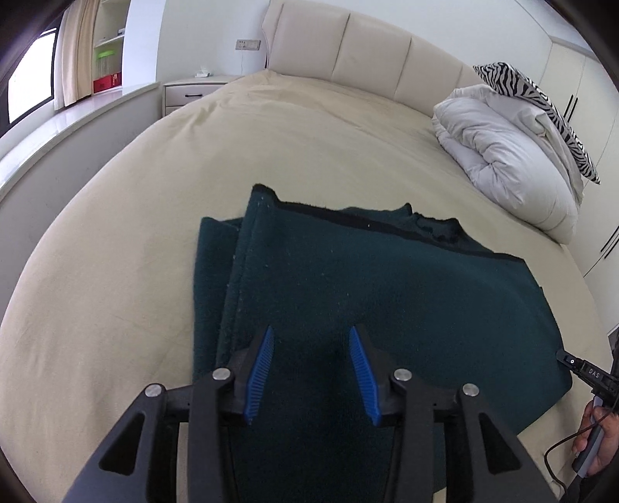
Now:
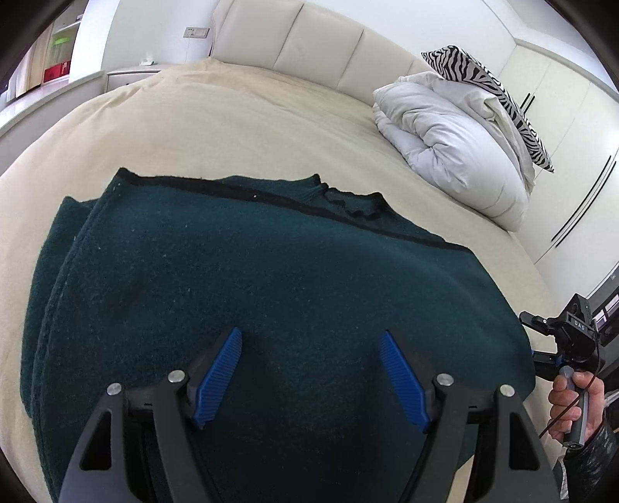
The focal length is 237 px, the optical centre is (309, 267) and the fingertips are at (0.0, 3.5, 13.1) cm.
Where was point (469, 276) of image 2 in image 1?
[527, 291]
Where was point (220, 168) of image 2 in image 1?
[334, 197]
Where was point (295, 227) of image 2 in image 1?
[404, 252]
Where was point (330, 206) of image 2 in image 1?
[421, 231]
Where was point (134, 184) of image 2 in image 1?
[279, 207]
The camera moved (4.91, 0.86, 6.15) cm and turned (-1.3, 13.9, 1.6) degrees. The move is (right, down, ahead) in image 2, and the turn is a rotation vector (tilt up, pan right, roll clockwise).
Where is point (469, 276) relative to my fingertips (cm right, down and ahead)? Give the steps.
In image 1: (527, 291)
Lens distortion: too large to triangulate
Depth: about 26.1 cm
Right of the camera: about 21.1 cm
Down from the camera: about 1.1 cm
From the fingertips = (right, down, depth) - fingertips = (21.1, 1.1, 26.1) - (0.0, 3.5, 13.1) = (21.1, -2.4, 13.0) cm
Between the fingers? no
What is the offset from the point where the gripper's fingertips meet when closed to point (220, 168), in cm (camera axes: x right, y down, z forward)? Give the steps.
In image 1: (334, 197)
Lens distortion: too large to triangulate
Depth: about 20.5 cm
Right of the camera: about -8.8 cm
Down from the camera: about -9.7 cm
From the fingertips = (right, down, depth) - fingertips = (-8.8, -9.7, 20.5) - (0.0, 3.5, 13.1) = (-8.8, -13.2, 7.4) cm
Between the fingers? no
